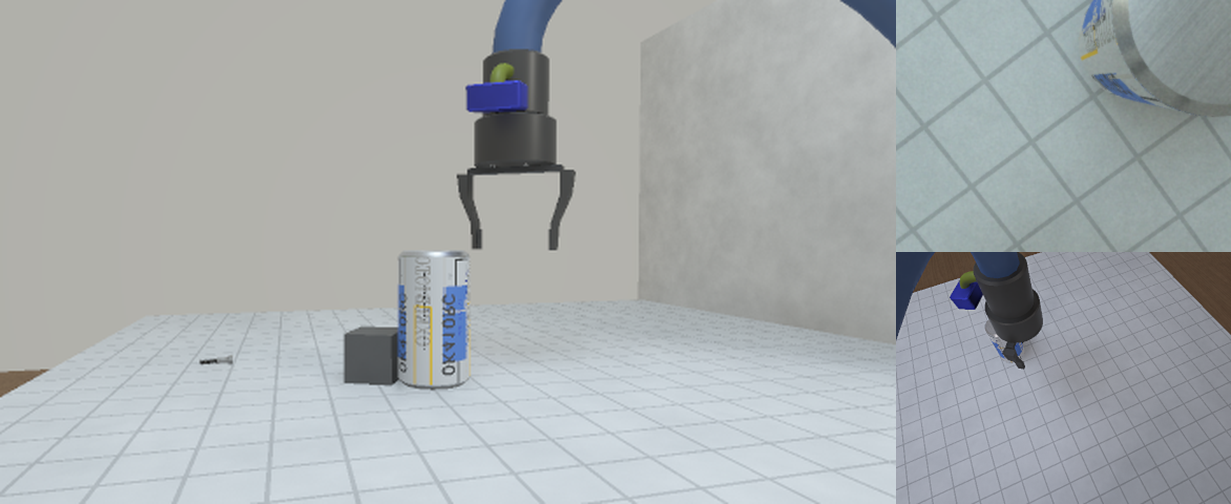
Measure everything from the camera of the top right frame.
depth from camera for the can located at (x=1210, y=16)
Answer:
126 millimetres
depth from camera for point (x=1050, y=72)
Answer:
247 millimetres
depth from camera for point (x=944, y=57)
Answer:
242 millimetres
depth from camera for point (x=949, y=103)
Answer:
245 millimetres
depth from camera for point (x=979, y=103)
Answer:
246 millimetres
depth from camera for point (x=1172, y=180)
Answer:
258 millimetres
